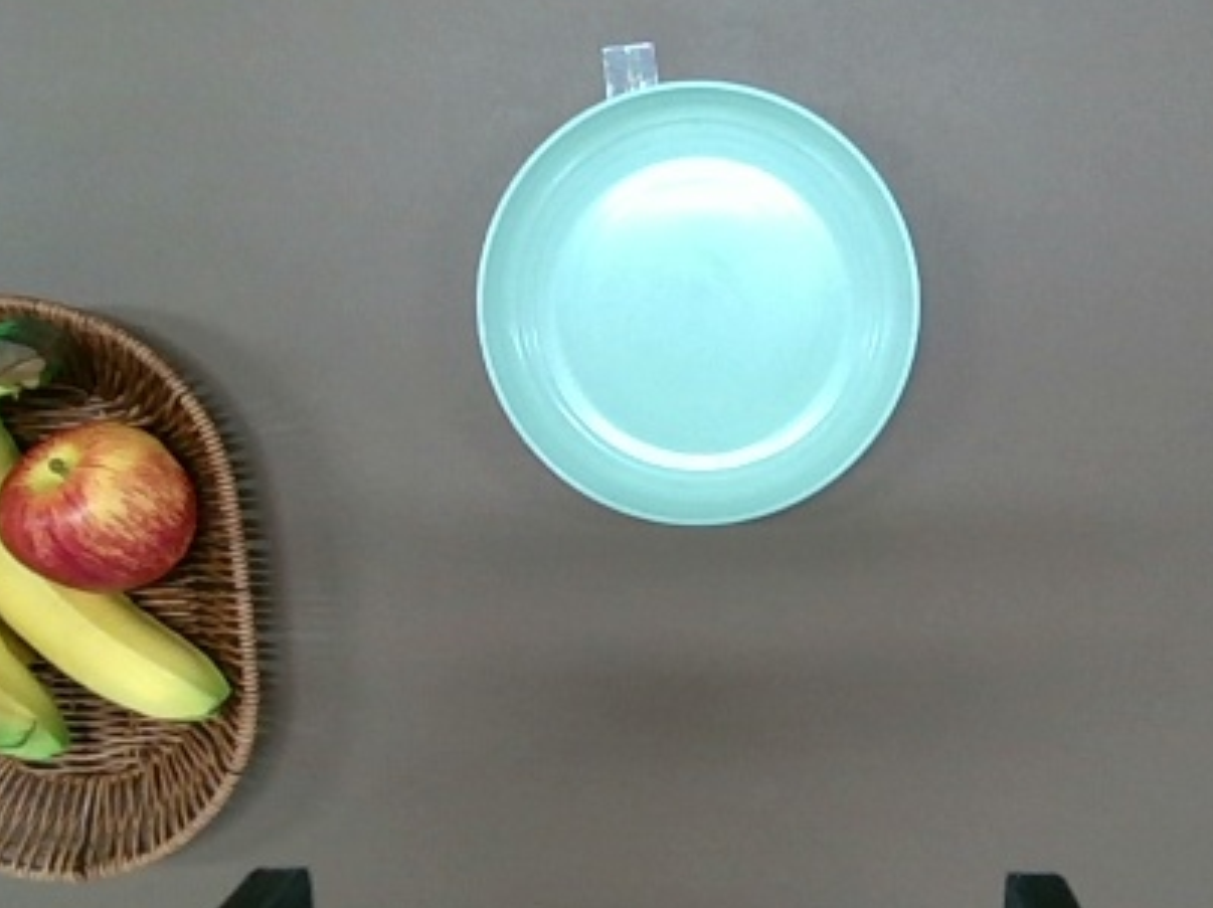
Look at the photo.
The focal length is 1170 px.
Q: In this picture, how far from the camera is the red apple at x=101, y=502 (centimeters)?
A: 49.5 centimeters
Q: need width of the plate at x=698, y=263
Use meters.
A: 0.197 meters
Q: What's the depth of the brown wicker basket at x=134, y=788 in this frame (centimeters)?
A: 57.1 centimeters
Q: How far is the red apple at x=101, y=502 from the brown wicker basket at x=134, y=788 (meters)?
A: 0.165 meters
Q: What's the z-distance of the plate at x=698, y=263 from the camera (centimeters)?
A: 53.9 centimeters
